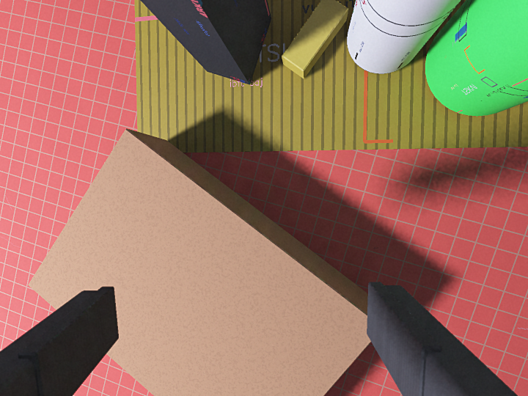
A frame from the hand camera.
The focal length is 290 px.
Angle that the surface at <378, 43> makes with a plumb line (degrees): 0°
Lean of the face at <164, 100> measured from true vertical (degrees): 90°
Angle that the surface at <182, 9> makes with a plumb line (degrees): 0°
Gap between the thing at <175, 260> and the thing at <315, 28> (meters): 0.106 meters
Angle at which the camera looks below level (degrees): 80°
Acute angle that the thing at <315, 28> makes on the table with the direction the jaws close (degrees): 52°
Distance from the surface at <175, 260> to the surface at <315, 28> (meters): 0.193 meters
